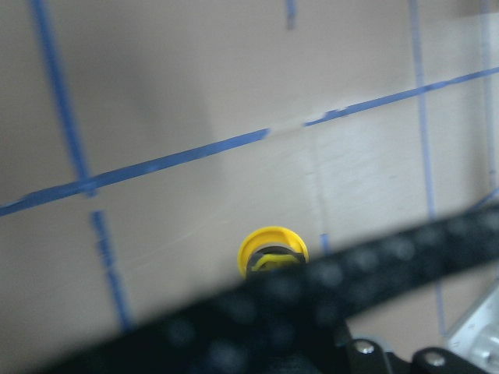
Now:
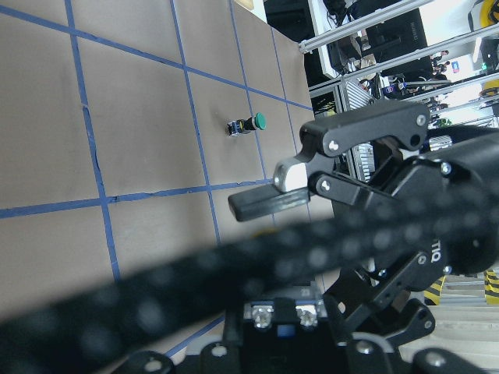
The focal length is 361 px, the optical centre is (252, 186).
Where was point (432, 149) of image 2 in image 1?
out of view
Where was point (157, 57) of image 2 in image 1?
out of view
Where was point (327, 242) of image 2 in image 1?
moved
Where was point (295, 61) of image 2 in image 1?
out of view
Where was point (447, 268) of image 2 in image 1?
out of view
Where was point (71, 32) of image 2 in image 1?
out of view
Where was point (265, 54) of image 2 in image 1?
out of view
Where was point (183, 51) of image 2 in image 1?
out of view
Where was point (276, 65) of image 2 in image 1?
out of view
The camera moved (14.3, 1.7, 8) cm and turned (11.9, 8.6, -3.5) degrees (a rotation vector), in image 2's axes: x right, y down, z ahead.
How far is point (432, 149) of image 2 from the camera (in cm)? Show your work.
In image 1: out of view, so can't triangulate
Depth ≈ 20.6 cm
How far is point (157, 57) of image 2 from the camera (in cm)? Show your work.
In image 1: out of view, so can't triangulate
Depth ≈ 64.1 cm
